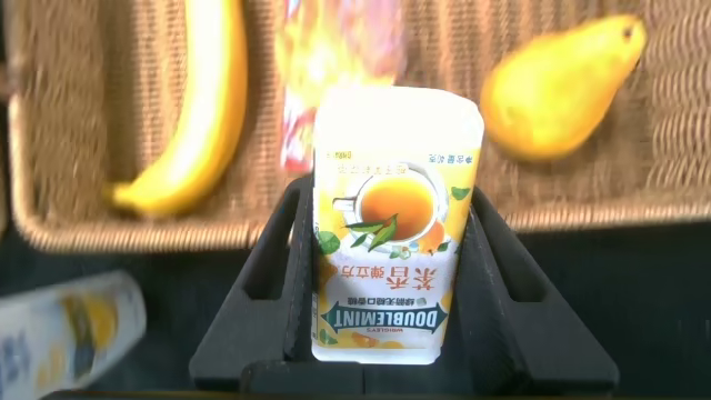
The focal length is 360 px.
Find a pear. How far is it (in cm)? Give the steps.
Pixel: (554, 95)
Edges: (529, 42), (603, 117)
Size in pixels = sqrt((603 - 529)^2 + (117 - 42)^2) = 105 px
Real size: about 5.6 cm
Depth = focal length * real size / size in pixels = 360 * 5.6 / 105 = 19.2 cm
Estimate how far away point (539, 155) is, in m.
0.207
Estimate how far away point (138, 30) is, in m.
0.262
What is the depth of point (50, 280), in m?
0.271
